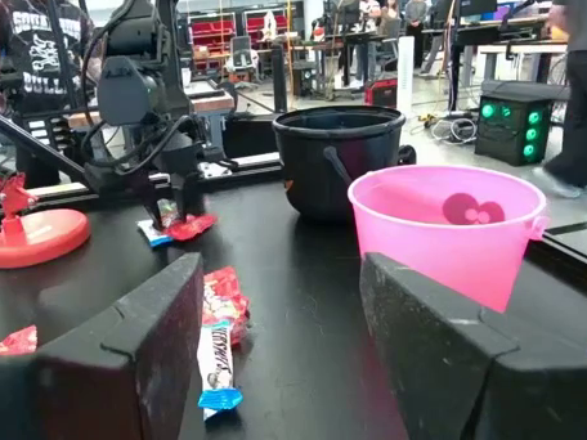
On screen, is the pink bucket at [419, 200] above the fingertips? yes
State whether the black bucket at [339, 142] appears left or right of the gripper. right
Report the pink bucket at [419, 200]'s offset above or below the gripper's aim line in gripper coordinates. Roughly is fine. down by 84mm
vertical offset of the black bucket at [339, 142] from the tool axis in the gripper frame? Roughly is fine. down by 48mm
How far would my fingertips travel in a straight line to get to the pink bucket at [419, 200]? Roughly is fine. approximately 347mm
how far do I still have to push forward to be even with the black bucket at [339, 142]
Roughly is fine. approximately 397mm
